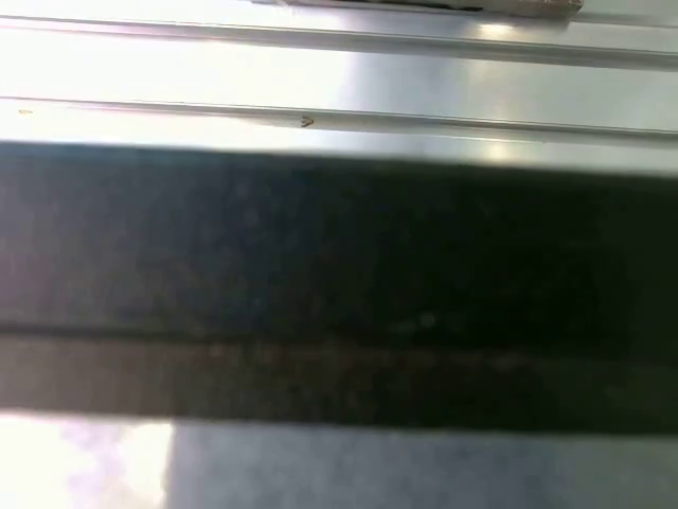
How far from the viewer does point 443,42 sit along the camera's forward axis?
0.202 metres

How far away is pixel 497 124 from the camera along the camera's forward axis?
0.652ft

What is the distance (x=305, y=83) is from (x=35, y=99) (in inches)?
5.05

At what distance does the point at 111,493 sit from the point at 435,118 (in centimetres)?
22.4

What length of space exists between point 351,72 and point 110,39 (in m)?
0.116

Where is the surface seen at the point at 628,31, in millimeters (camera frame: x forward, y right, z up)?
(203, 142, 111)

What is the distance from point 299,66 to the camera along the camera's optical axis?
0.659 feet

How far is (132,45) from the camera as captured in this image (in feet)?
0.654

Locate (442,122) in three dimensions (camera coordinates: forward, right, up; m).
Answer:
(0.200, 0.050, 0.065)

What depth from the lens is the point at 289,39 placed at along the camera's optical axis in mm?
202

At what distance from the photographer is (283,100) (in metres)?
0.200

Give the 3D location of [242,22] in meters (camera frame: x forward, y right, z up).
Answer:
(0.201, -0.046, 0.114)

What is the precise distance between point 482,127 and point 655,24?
100 mm

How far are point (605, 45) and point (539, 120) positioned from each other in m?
0.051

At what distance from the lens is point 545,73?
0.201m

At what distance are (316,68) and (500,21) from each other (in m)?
0.093

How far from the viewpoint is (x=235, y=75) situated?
0.200 meters

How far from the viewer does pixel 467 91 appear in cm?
20.1
